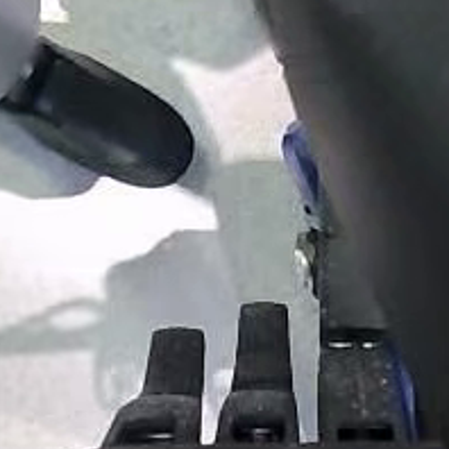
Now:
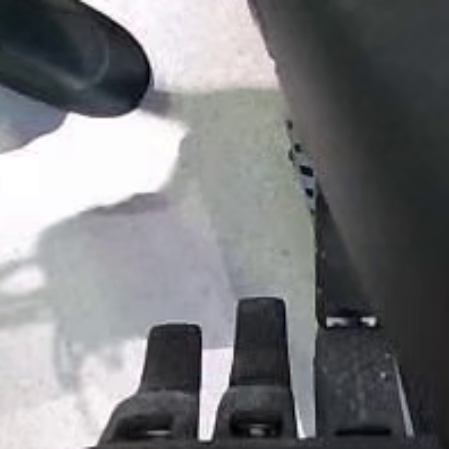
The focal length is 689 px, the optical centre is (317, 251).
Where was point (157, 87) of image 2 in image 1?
[199, 157]
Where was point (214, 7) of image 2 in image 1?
[255, 86]
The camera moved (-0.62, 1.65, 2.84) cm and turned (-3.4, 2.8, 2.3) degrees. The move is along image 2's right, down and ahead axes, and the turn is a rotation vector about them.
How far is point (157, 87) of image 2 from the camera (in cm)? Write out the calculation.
Match in image 1: (199, 157)
Lens distortion: small
With the camera's turn undone = (199, 157) rotated by (3.4, -2.8, -2.3) degrees = (158, 119)
Disparity in y = 119 − 87 = 32 px
Pixels from centre = 119 − 251 = -132 px
Depth = (focal length × move down − pixels from centre × move ahead) / disparity = (689 × 1.65 − (-132) × 2.84) / 32 = (1136.85 − (-374.88)) / 32 = 1511.73 / 32 = 47.2 cm
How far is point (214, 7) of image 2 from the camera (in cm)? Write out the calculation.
Match in image 1: (255, 86)
Lens distortion: small
With the camera's turn undone = (255, 86) rotated by (3.4, -2.8, -2.3) degrees = (212, 44)
Disparity in y = 44 − 7 = 37 px
Pixels from centre = 44 − 251 = -207 px
Depth = (focal length × move down − pixels from centre × move ahead) / disparity = (689 × 1.65 − (-207) × 2.84) / 37 = (1136.85 − (-587.88)) / 37 = 1724.73 / 37 = 46.6 cm
